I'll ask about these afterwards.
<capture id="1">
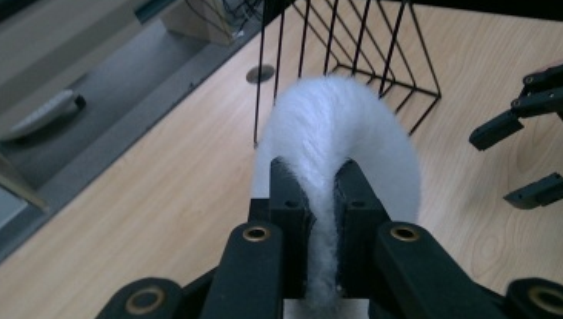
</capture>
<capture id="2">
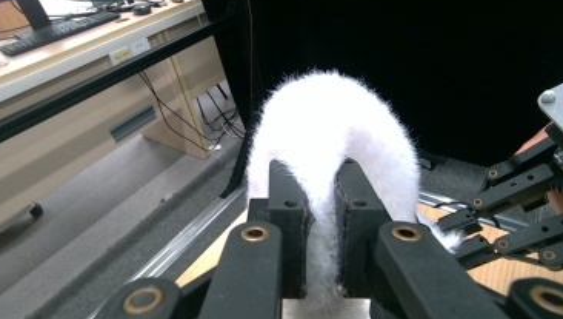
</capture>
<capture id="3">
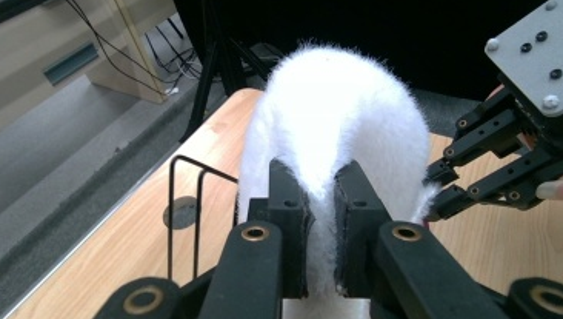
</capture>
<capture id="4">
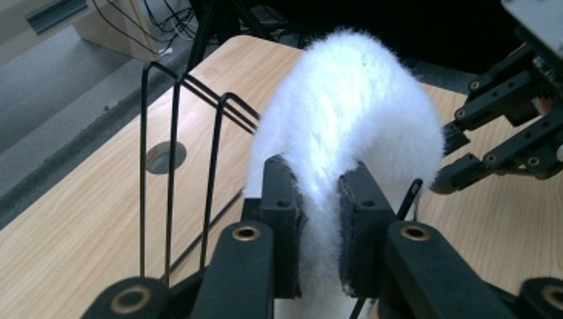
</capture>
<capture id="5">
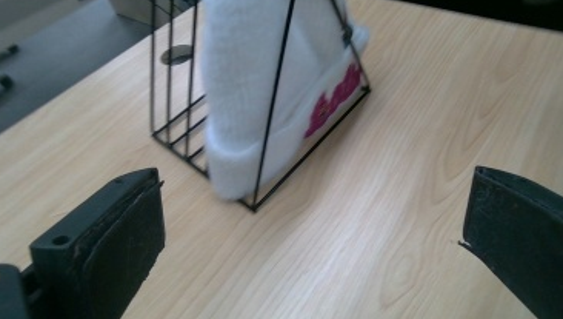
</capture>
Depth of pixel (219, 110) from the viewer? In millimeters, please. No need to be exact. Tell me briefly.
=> The camera sees pixel (219, 110) at a depth of 236 mm.
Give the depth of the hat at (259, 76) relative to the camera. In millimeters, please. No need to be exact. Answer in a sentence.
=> Relative to the camera, the hat at (259, 76) sits at a depth of 225 mm.
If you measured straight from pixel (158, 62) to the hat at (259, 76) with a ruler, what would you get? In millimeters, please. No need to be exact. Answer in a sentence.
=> In the real scene, pixel (158, 62) and the hat at (259, 76) are separated by 295 mm, point to point.
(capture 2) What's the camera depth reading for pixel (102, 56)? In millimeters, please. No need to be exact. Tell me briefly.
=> Pixel (102, 56) appears at a camera distance of 1172 mm.
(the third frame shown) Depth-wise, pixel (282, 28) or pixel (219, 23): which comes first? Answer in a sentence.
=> From the camera's viewpoint, the closer of pixel (282, 28) and pixel (219, 23) is pixel (219, 23).
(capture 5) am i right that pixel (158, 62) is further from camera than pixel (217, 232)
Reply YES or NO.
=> YES.
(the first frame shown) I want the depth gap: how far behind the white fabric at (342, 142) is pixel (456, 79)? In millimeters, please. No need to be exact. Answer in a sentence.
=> The front-to-back separation from the white fabric at (342, 142) back to pixel (456, 79) is 332 mm.
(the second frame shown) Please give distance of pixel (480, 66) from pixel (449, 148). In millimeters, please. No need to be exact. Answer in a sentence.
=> A straight line from pixel (480, 66) to pixel (449, 148) would be 362 mm long.
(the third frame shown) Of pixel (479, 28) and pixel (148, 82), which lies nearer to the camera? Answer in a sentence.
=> Of the two, pixel (479, 28) and pixel (148, 82), the one nearest the camera is pixel (479, 28).
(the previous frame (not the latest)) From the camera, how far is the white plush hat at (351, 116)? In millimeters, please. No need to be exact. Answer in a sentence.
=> The scene depth at the white plush hat at (351, 116) is 105 mm.
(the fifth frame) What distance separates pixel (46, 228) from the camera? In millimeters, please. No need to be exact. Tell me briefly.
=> Measured from the camera, pixel (46, 228) is 307 mm away.
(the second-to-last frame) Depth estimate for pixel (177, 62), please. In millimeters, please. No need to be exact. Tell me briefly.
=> Along the camera's viewing axis, pixel (177, 62) is 1536 mm out.
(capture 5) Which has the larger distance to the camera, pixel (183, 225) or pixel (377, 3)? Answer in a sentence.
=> Of pixel (183, 225) and pixel (377, 3), the camera is farther from pixel (377, 3).
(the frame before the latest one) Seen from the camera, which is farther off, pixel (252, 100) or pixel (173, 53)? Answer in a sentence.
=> Between pixel (252, 100) and pixel (173, 53), the one lying at greater depth is pixel (173, 53).
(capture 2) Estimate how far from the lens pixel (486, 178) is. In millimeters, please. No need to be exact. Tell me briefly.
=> Pixel (486, 178) lies at roughly 230 mm from the camera.
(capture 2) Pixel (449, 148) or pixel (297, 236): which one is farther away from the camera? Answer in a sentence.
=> As for pixel (449, 148) and pixel (297, 236), the farther away is pixel (449, 148).
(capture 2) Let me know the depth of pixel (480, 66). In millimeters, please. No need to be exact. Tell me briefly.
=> The range from the camera to pixel (480, 66) is 1072 mm.
